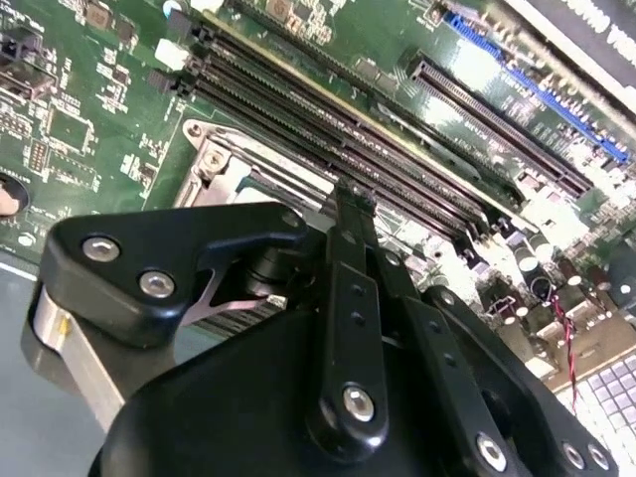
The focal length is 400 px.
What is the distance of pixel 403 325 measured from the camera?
0.093 m

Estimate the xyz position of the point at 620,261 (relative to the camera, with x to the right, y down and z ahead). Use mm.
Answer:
(146, 12, 187)

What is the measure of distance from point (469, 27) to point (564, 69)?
0.187 feet

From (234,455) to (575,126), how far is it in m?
0.163

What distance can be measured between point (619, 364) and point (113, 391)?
20.8 centimetres

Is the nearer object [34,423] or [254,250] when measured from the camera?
[254,250]

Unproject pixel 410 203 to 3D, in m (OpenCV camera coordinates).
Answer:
(0.042, -0.015, 0.174)

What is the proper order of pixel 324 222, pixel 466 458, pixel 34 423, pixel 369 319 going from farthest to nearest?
1. pixel 34 423
2. pixel 324 222
3. pixel 369 319
4. pixel 466 458

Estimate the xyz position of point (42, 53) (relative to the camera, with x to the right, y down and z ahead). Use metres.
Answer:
(-0.102, -0.068, 0.145)

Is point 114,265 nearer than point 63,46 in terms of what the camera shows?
Yes

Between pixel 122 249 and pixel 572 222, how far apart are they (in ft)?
0.610

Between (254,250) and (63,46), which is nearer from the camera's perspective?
(254,250)

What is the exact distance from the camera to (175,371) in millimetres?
62

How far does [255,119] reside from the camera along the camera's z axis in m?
0.152

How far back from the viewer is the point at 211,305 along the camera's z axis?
0.101 meters

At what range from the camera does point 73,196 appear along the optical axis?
0.599 ft

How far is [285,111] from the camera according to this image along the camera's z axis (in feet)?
0.493

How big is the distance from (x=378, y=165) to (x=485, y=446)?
0.118 m

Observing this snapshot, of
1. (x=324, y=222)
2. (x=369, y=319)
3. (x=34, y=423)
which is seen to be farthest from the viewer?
(x=34, y=423)

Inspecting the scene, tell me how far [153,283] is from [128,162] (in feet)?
0.393

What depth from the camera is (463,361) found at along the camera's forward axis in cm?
8.4

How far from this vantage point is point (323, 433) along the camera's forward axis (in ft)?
0.194

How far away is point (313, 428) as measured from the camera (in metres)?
0.061
